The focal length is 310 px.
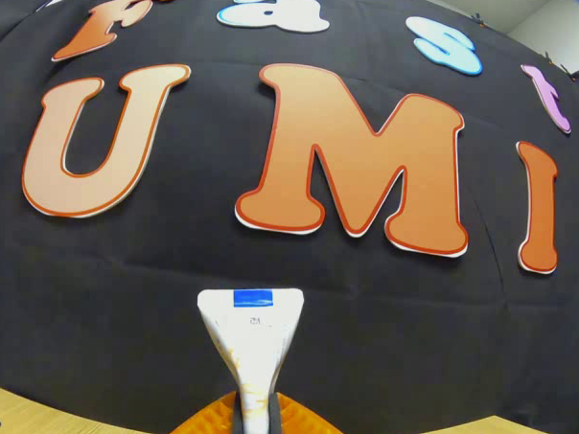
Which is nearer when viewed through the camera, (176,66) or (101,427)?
(101,427)

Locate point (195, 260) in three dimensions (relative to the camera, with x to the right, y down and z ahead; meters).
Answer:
(-0.142, 0.072, 0.440)

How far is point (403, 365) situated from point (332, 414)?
0.161 metres

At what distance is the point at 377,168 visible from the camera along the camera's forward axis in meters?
0.507

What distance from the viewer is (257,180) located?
475 millimetres

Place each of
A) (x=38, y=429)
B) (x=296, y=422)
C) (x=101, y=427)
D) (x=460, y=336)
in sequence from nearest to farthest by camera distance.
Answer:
1. (x=296, y=422)
2. (x=38, y=429)
3. (x=101, y=427)
4. (x=460, y=336)

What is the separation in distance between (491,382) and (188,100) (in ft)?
3.014

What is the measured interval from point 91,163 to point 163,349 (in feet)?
1.255

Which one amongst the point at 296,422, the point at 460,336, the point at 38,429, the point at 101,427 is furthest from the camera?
the point at 460,336

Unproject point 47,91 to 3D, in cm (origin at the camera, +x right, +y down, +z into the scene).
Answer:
(-52.8, -36.2, 48.5)

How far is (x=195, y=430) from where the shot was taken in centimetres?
8.3

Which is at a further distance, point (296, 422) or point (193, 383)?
point (193, 383)

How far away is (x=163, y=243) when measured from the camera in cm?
43.7

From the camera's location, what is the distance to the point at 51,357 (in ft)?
1.220

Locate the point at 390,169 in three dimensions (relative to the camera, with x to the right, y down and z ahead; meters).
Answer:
(0.177, -0.098, 0.511)

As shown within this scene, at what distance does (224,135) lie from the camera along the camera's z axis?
0.481 metres

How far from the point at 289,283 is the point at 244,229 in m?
0.116

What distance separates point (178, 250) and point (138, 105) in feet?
1.023

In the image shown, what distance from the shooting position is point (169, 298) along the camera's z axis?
42.5cm

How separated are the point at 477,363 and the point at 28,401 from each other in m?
0.950

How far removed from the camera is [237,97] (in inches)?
19.65

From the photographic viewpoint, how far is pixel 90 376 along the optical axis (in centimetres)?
38.1
